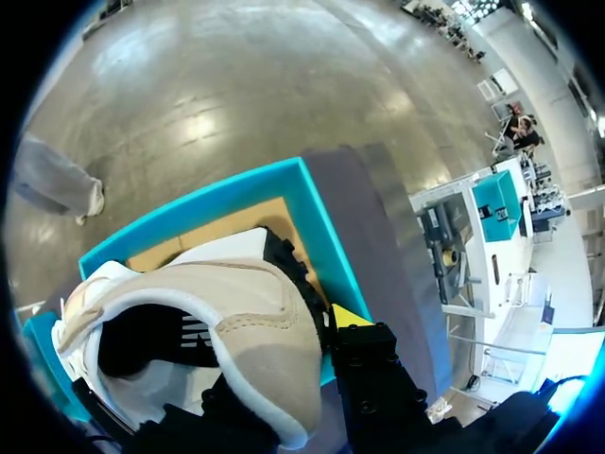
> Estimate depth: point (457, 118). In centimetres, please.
about 220.1 cm
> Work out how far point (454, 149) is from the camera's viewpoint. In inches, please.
about 76.9 in
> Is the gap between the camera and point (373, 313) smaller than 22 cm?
nope
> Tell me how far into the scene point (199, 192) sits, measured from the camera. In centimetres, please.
about 19.8 cm
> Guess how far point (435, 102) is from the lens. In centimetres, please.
about 202.8 cm
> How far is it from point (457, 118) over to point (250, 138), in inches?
about 123.5 in
